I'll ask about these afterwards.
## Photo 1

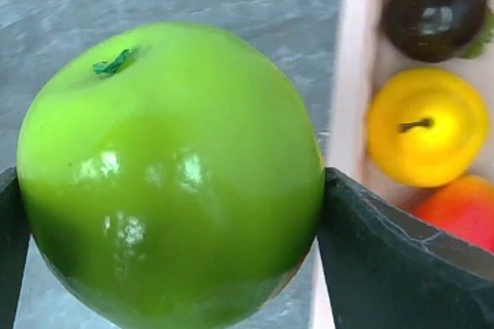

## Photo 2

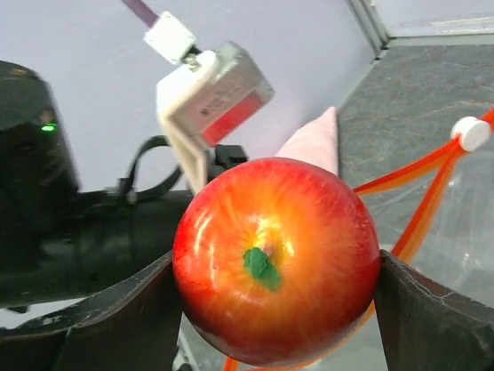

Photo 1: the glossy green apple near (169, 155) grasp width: 72 mm.
